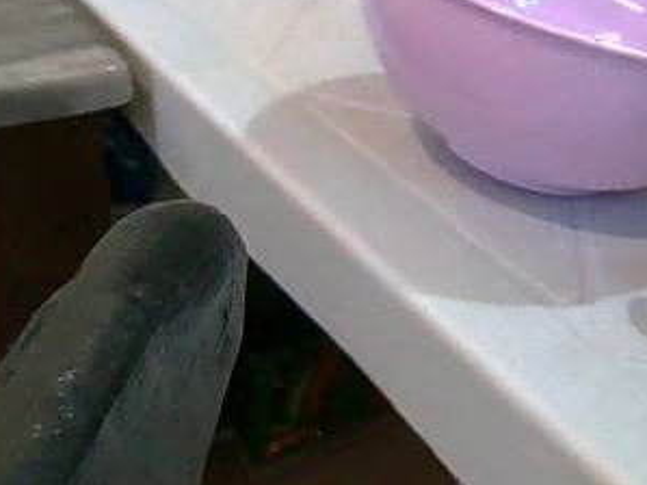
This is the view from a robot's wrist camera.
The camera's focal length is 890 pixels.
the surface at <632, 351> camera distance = 21 cm
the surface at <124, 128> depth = 35 cm
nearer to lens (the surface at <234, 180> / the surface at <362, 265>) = the surface at <362, 265>
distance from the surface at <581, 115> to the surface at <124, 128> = 20 cm
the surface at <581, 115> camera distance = 22 cm
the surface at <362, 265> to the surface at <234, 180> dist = 7 cm
